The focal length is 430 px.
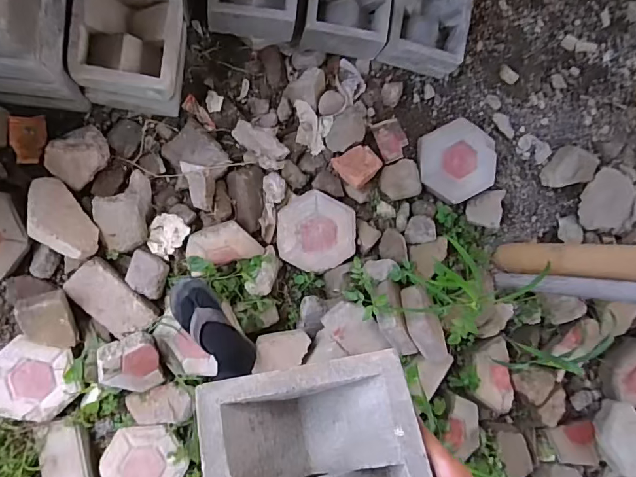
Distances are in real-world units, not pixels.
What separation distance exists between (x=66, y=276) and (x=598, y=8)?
5.206 feet

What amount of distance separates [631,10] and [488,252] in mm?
783

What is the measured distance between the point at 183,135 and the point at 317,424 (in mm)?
810

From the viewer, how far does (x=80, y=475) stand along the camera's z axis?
97.6 centimetres

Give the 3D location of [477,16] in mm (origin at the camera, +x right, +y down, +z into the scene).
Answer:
(424, -594, 1195)

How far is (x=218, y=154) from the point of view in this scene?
1.056 meters

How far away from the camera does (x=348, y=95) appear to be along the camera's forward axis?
43.94 inches

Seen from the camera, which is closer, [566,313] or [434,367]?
[434,367]

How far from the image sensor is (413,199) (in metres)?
1.180

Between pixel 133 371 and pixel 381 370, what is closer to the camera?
pixel 381 370

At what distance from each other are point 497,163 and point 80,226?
1061 millimetres

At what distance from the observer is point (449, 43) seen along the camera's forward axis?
1134 mm

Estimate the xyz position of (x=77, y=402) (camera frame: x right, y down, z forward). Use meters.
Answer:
(-0.588, 0.400, 0.990)

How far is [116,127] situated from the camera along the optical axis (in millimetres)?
1002

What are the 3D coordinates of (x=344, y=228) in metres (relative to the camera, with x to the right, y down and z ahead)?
(0.065, -0.026, 1.107)

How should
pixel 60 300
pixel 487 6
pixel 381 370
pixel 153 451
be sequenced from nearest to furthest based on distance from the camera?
pixel 381 370, pixel 60 300, pixel 153 451, pixel 487 6

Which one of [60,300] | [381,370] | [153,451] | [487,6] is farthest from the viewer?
[487,6]

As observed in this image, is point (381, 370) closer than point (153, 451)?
Yes

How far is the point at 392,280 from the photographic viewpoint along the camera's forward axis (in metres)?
1.110

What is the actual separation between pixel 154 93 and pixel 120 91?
3.02 inches

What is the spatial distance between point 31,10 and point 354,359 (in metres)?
0.747

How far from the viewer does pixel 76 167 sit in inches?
37.09

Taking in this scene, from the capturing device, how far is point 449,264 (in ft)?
4.028
